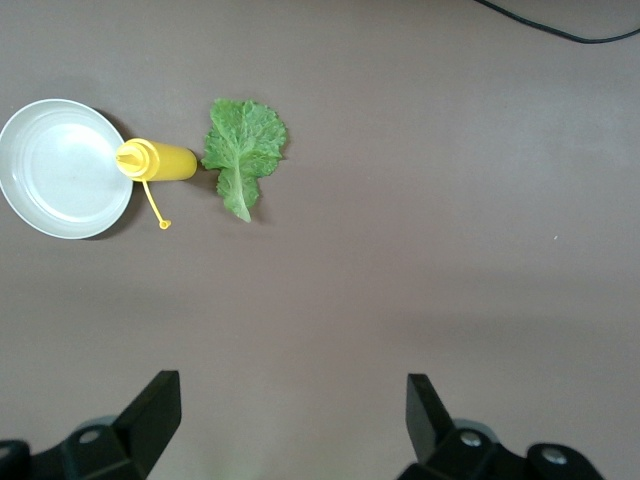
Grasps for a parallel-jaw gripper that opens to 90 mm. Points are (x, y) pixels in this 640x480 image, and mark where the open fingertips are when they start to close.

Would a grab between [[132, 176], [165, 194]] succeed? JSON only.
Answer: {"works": false, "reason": "finger_hits_object"}

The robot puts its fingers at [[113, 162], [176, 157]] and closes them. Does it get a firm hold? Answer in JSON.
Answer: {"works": true}

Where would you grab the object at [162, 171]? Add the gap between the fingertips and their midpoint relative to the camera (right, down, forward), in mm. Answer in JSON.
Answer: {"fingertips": [[131, 187], [167, 183]], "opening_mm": 44, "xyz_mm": [-202, -66, 450]}

